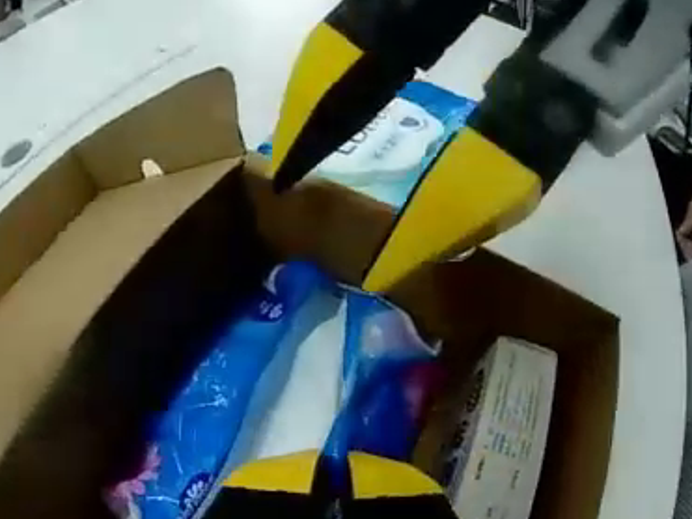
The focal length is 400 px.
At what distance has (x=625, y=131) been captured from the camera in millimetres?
65

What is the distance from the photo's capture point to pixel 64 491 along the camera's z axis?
0.294 feet

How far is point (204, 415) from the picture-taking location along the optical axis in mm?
124

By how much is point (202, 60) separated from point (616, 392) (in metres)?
0.45

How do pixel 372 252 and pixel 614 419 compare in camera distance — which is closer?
pixel 614 419

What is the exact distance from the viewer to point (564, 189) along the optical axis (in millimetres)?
297

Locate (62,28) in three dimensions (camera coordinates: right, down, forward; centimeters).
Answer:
(-51.5, -42.9, 48.6)

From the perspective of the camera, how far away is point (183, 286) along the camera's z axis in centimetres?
13.2

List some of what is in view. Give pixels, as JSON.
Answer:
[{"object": "open shoe box", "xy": [0, 400]}]

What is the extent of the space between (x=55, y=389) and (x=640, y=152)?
562mm

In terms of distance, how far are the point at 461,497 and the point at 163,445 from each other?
10.2 centimetres

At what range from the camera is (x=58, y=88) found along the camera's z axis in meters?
0.34

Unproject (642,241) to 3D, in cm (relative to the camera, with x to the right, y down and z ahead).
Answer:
(26.0, -1.7, 27.3)

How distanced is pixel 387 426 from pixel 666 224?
365mm

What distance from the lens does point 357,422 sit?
0.12m

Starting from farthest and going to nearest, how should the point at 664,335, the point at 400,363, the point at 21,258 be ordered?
the point at 664,335 → the point at 21,258 → the point at 400,363

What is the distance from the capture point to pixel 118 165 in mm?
196

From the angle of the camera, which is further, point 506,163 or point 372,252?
point 372,252
